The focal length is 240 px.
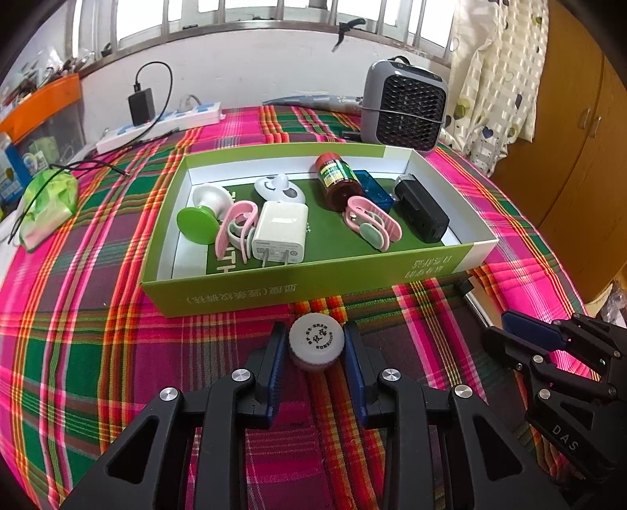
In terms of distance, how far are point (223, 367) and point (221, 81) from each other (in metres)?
0.613

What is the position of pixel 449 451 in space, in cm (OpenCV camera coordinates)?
(4.3, 5.9, 5.1)

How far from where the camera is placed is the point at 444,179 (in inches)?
7.66

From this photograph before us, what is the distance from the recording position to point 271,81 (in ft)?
1.525

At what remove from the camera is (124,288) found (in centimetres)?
13.1

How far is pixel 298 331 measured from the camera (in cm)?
11.1

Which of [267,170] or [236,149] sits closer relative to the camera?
[236,149]

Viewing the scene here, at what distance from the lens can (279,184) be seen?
0.173 metres

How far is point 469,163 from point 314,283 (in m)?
0.410

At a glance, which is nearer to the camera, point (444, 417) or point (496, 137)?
point (444, 417)

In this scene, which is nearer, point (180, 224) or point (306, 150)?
point (180, 224)

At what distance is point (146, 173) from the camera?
222mm

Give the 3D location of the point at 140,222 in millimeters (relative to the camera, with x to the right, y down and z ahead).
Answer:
(-153, -39, 172)

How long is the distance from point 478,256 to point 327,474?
0.581ft

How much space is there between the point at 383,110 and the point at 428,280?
21.2 cm

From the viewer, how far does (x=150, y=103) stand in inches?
11.26

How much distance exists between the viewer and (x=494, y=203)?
0.843 ft
